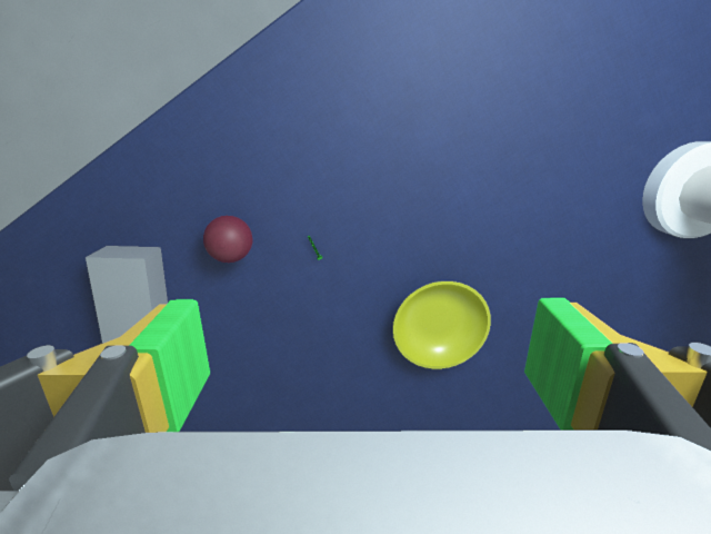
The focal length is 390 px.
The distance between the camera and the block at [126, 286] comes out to 35.4 cm.
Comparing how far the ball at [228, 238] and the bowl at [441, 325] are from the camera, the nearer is the ball.
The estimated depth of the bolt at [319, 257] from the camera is 38.5 cm.
